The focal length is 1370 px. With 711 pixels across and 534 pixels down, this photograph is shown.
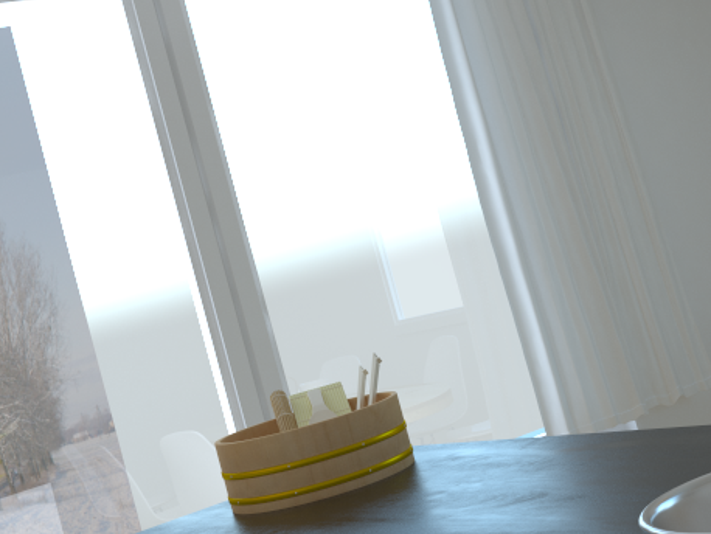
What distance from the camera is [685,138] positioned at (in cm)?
521

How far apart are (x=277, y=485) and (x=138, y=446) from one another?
4.97 feet

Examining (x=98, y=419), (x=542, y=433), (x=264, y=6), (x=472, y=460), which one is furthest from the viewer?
(x=542, y=433)

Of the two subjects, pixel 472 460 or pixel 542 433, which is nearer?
pixel 472 460

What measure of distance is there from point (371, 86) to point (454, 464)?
7.54 feet

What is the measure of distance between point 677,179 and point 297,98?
158 cm

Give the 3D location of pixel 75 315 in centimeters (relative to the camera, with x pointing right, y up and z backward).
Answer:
(-80, -14, -397)

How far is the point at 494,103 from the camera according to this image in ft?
15.3

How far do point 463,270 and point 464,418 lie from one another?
50cm

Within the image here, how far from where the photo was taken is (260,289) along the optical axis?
4.27 m

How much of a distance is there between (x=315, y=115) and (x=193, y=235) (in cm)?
62

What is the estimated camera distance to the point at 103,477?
394cm

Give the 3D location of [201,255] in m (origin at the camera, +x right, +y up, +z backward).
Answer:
(-0.47, 0.04, -4.16)

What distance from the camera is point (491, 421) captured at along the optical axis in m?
4.66

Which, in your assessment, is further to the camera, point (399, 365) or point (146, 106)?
point (399, 365)

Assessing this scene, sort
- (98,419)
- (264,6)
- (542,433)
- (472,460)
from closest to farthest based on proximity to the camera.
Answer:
(472,460)
(98,419)
(264,6)
(542,433)

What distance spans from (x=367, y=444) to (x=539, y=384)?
210 centimetres

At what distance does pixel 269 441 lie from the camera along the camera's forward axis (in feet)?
8.46

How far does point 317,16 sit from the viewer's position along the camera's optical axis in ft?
14.9

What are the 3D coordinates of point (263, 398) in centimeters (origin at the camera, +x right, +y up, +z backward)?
(-28, -40, -422)

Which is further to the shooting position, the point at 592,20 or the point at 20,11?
the point at 592,20

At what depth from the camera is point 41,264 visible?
3.94 m

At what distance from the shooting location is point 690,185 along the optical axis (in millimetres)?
5186
